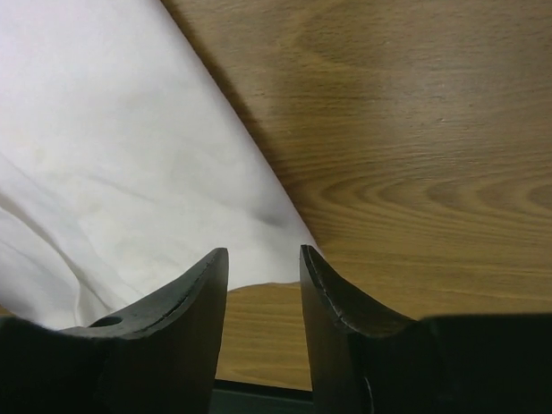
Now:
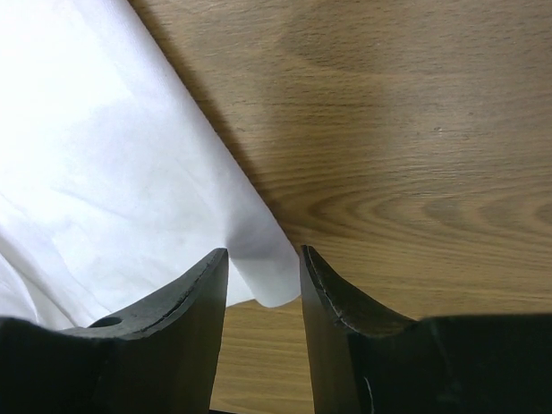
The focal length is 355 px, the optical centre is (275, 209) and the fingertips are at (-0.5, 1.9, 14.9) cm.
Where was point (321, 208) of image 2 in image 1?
[332, 192]
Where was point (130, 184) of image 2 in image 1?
[155, 169]
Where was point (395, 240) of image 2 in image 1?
[399, 220]
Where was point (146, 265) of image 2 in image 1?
[170, 245]
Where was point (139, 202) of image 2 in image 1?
[164, 186]
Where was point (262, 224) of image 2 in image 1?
[279, 207]
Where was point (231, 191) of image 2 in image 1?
[251, 176]
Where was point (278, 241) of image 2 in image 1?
[294, 222]
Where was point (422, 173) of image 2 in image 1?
[425, 160]
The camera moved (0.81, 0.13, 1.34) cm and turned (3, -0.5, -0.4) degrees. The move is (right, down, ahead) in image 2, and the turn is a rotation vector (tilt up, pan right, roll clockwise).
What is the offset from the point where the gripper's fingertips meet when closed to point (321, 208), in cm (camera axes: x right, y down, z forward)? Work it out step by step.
Match in image 1: (332, 192)
Lens distortion: small
Corrected for the turn = (332, 192) rotated by (-3, 0.5, 0.4) degrees = (335, 211)
Parallax in x = 335 − 321 = 14 px
Pixels from centre = 335 − 275 = 60 px
Depth = (focal length × move right − pixels from centre × move ahead) / parallax = (355 × 0.81 − 60 × 1.34) / 14 = (287.55 − 80.4) / 14 = 207.15 / 14 = 14.8 cm
Right of the camera = (x − centre x) × depth / focal length = (321 − 275) × 14.8 / 355 = 1.9 cm
Down from the camera = (y − centre y) × depth / focal length = (208 − 209) × 14.8 / 355 = 0.0 cm
Offset = (right, down, depth) − fingertips = (1.9, 0.0, 14.8) − (-0.5, 1.9, 14.9) = (2.4, -1.9, -0.1) cm
Is that point where the fingertips would close? maybe
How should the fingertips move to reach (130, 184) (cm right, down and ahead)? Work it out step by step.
Match in image 1: (155, 169)
Lens distortion: small
Corrected for the turn = (155, 169) rotated by (-3, 0.5, 0.4) degrees = (159, 187)
Parallax in x = 159 − 130 = 29 px
Pixels from centre = 159 − 275 = -116 px
Depth = (focal length × move right − pixels from centre × move ahead) / parallax = (355 × 0.81 − (-116) × 1.34) / 29 = (287.55 − (-155.44)) / 29 = 442.99 / 29 = 15.3 cm
Right of the camera = (x − centre x) × depth / focal length = (130 − 275) × 15.3 / 355 = -6.2 cm
Down from the camera = (y − centre y) × depth / focal length = (184 − 209) × 15.3 / 355 = -1.1 cm
Offset = (right, down, depth) − fingertips = (-6.2, -1.1, 15.3) − (-0.5, 1.9, 14.9) = (-5.7, -3.0, 0.4) cm
Is that point where the fingertips would close? no
